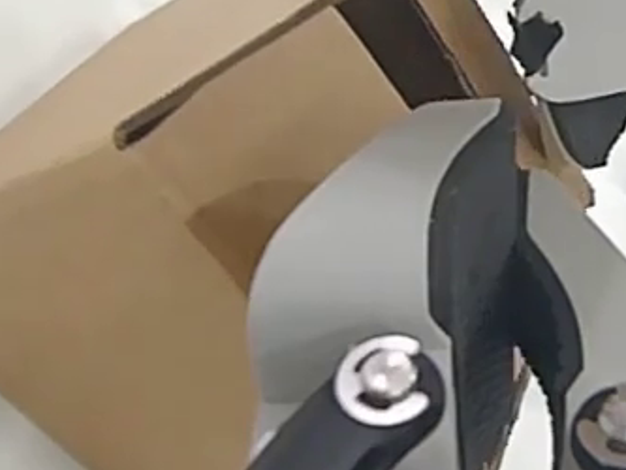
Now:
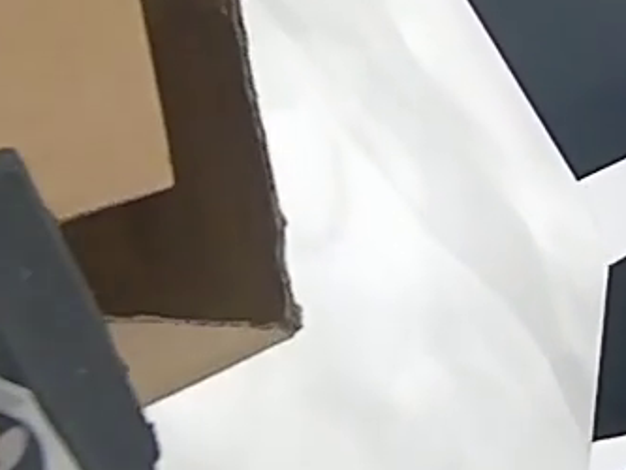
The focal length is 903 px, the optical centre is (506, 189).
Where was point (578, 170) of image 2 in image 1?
out of view
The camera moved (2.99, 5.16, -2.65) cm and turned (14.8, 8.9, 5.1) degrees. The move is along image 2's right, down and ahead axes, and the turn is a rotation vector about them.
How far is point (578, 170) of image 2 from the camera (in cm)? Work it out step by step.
Match in image 1: out of view, so can't triangulate
Depth ≈ 129.8 cm
